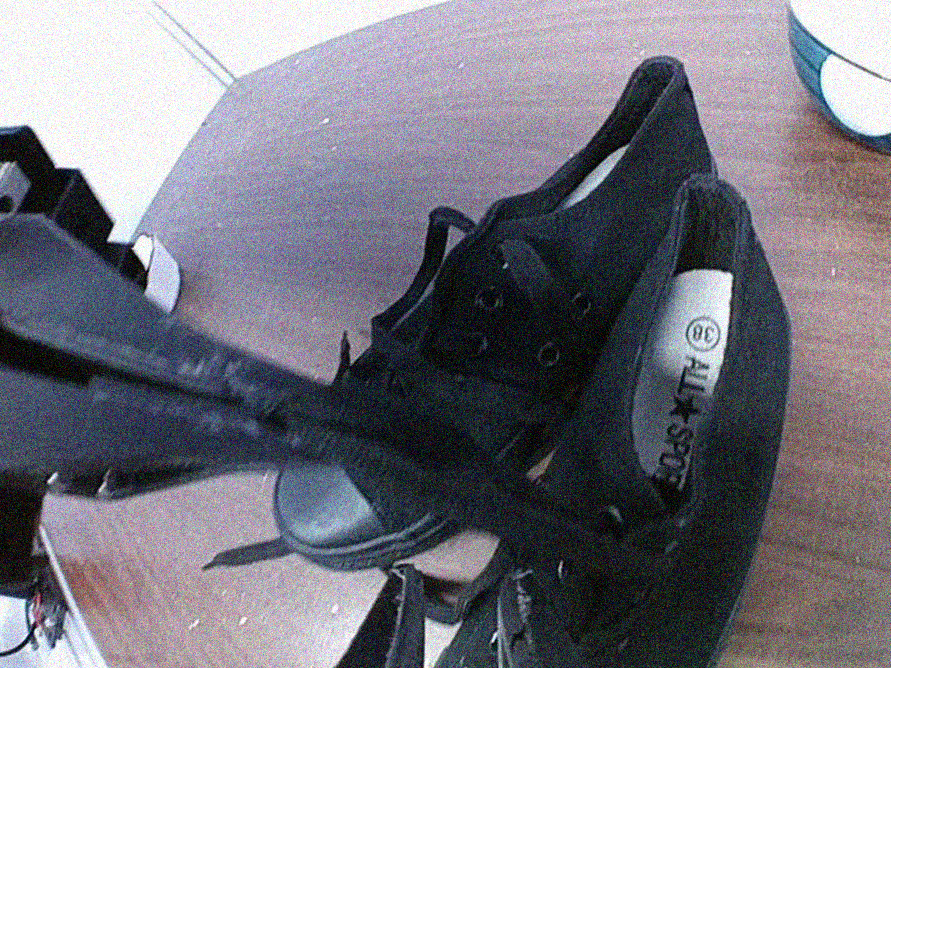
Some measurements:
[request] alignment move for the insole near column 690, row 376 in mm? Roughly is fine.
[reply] right by 81, then up by 12
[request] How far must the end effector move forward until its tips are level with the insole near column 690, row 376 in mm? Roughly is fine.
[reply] 70
